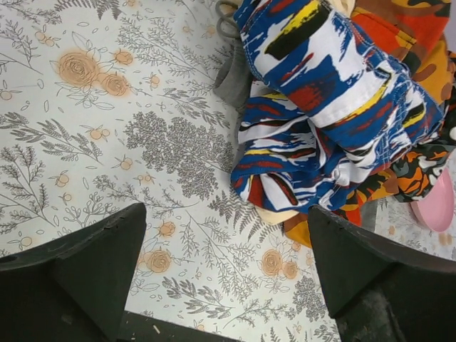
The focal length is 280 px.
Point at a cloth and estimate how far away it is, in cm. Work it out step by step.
Pixel: (304, 160)
Edge pixels: (336, 208), (339, 14)
Span in pixels = sqrt((339 - 336)^2 + (208 - 14)^2) = 194 px
Real span ≈ 25.0 cm
Distance = focal length * real span / span in pixels = 280 * 25.0 / 194 = 36.1 cm
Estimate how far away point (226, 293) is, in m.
0.38
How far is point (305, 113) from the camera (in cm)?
30.7
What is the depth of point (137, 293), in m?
0.32
